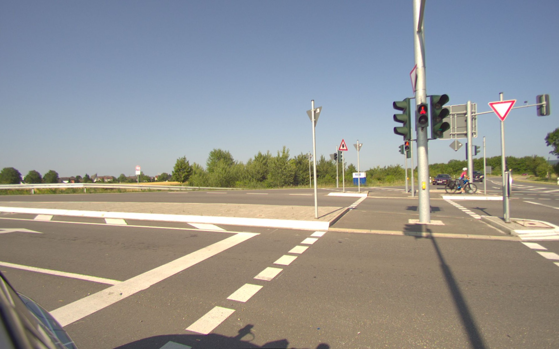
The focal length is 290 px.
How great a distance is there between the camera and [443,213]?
32.1 ft

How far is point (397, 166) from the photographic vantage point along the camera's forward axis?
225 feet

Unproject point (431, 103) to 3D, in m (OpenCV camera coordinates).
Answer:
(4.17, -1.81, 7.72)

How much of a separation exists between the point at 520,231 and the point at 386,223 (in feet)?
9.01

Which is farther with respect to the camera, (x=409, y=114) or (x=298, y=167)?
(x=298, y=167)

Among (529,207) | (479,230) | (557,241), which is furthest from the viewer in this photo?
(529,207)

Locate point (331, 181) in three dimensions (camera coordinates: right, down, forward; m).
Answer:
(8.24, 1.12, 42.55)

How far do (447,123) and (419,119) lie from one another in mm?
682

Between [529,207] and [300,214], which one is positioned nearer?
[300,214]

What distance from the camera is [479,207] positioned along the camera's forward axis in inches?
450

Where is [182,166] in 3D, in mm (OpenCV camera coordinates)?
(-12279, -850, 38436)

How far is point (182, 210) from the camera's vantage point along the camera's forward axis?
34.6 feet

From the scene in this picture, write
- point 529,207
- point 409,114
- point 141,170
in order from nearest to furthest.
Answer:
point 409,114, point 529,207, point 141,170

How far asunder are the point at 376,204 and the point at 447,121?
6.44 meters

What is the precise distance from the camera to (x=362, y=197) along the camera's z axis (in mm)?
17371

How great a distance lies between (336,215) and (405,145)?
10803 millimetres

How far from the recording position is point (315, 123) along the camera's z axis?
8.12 metres

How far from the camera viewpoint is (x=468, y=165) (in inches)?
761

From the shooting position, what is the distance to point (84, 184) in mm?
21689

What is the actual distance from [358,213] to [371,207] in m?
2.14

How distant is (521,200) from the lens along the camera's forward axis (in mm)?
14381

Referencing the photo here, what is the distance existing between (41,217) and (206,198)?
7.97 meters

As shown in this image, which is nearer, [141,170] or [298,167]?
[141,170]
